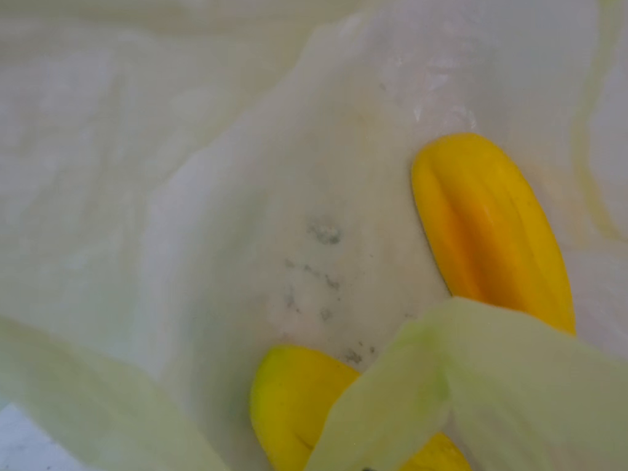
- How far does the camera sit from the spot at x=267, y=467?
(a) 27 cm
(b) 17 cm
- b
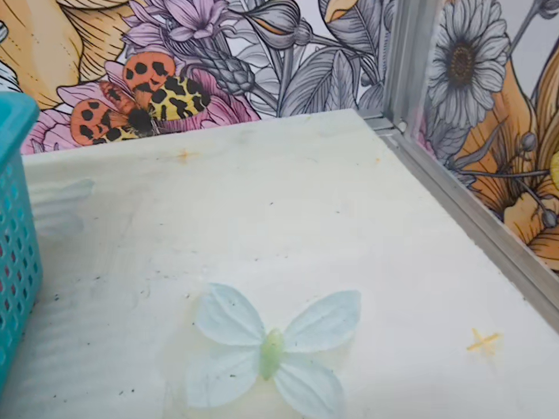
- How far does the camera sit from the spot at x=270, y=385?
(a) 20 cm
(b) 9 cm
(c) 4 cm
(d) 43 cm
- a
